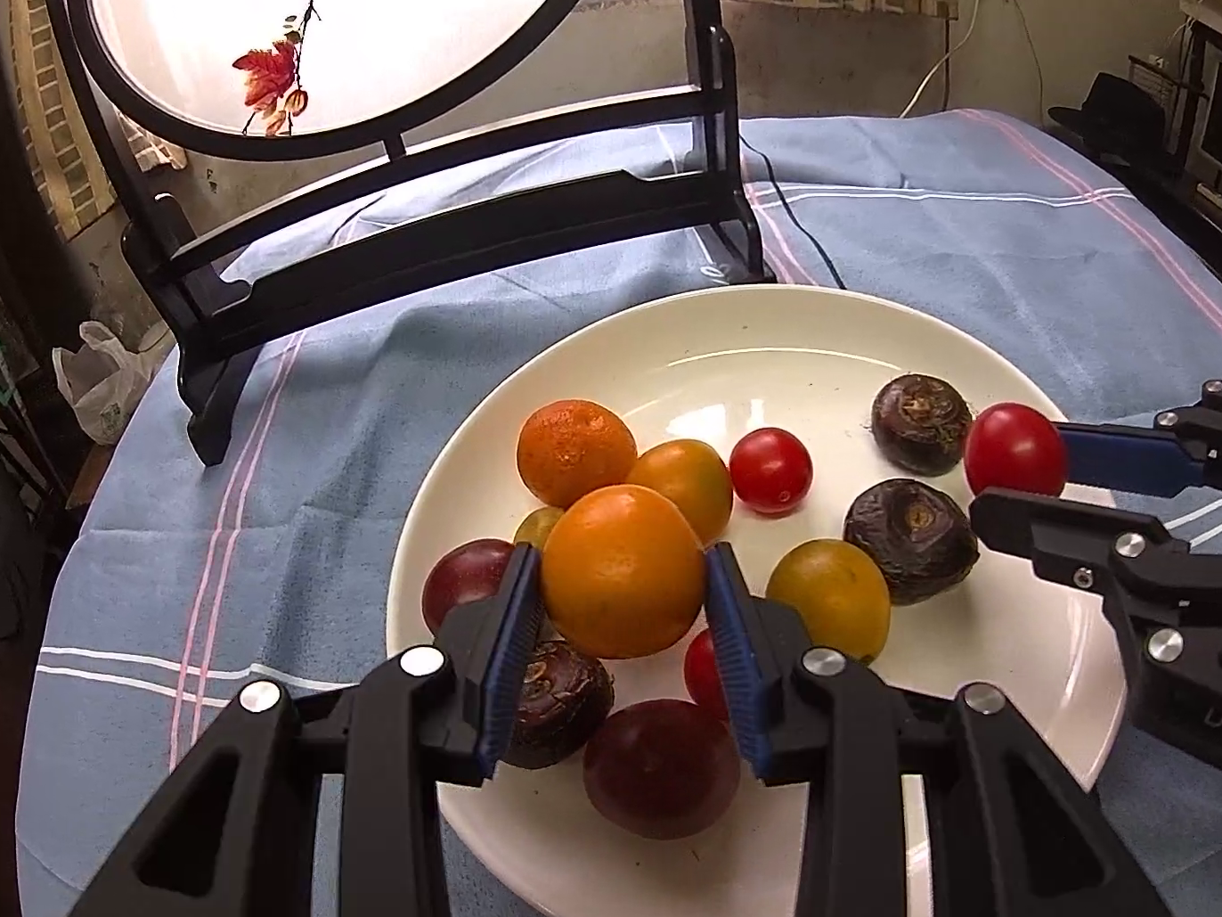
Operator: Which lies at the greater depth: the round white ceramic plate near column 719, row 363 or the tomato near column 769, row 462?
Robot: Farther: the round white ceramic plate
